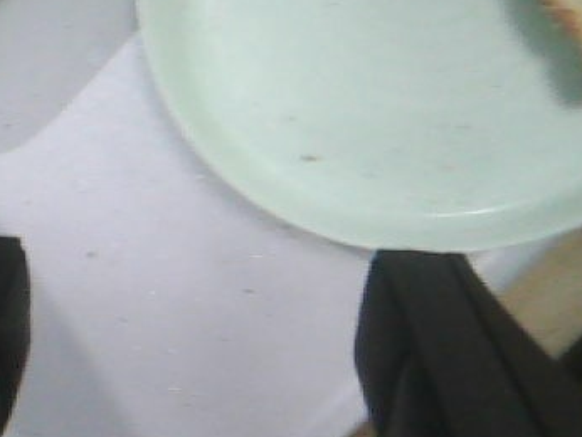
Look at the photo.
Estimate the real-world distance between the spot at <488, 37> and the spot at <79, 113>. Report lengths in inches. Round it.
=> 6
Estimate the real-world distance between the spot at <554, 68> and the spot at <333, 405>. Report lengths in inches. Round it.
=> 5
Estimate the real-world distance between the spot at <343, 363> and the spot at <118, 152>. Report lengths in inches. Round it.
=> 4
How far into the scene is the spot at <333, 405>, counting from the camera? Report lengths in inches. Round it.
=> 10
How far from the camera would you say the spot at <523, 221> is? Report lengths in inches. Round it.
=> 9
How far does the camera sit from the spot at <118, 152>? Report lengths in inches. Round it.
=> 11
Tell me the distance between the camera and the spot at <488, 37>. Report lengths in inches. Round it.
=> 10
